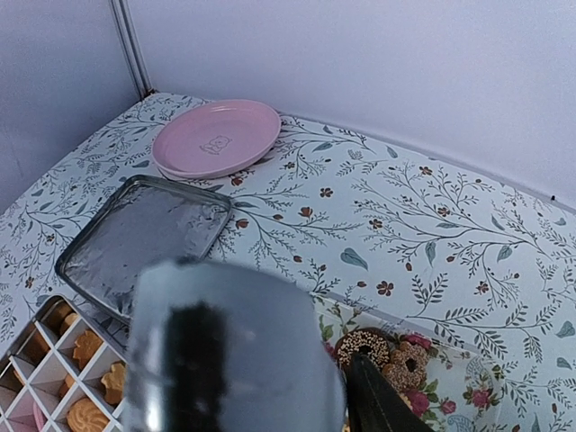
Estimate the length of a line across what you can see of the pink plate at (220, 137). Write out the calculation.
Real size: about 19.5 cm
Opposite edges: (154, 160), (279, 118)
Size in the image = sqrt((279 - 154)^2 + (160 - 118)^2) = 132 px
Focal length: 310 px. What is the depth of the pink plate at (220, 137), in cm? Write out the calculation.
Distance from the camera = focal length * real size / size in the image = 310 * 19.5 / 132 = 45.8 cm
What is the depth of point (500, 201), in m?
0.341
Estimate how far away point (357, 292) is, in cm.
27.9
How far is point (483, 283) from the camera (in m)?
0.268
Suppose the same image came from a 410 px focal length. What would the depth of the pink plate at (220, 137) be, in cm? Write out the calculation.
Distance from the camera = focal length * real size / size in the image = 410 * 19.5 / 132 = 60.6 cm
